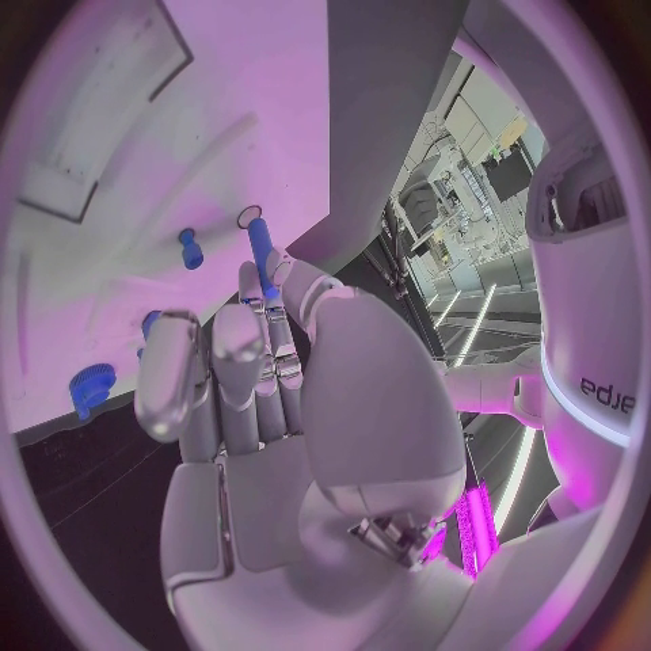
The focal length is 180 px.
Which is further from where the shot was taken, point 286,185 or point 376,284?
point 376,284

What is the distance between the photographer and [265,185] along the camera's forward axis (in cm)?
12.5

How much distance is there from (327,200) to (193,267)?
0.169 meters

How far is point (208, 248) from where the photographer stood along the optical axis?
0.435 feet

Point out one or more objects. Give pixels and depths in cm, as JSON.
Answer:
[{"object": "long blue peg", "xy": [259, 246], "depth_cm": 13.2}, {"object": "short peg", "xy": [190, 248], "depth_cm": 9.9}]

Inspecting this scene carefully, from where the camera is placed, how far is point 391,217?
0.561m

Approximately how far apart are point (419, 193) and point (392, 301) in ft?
4.381

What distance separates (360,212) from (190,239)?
11.61 inches

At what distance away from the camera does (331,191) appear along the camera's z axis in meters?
0.198

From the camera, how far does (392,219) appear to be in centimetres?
56.1

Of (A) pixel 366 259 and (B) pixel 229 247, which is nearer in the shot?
(B) pixel 229 247

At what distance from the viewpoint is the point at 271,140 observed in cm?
9.5

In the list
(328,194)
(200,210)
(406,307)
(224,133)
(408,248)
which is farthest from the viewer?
(408,248)

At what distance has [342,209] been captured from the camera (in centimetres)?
25.9

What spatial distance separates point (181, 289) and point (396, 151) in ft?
0.965

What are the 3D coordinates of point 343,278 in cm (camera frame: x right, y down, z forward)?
(9.2, -13.5, 66.0)

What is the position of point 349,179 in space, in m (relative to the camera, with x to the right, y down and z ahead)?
(0.038, -0.143, 0.198)

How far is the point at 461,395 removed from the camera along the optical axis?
34.2 centimetres
